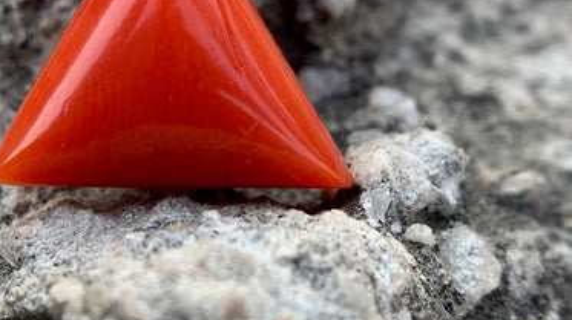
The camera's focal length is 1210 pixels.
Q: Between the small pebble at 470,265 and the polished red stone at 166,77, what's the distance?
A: Around 0.5 inches.
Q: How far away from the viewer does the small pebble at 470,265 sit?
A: Around 1.8 inches.
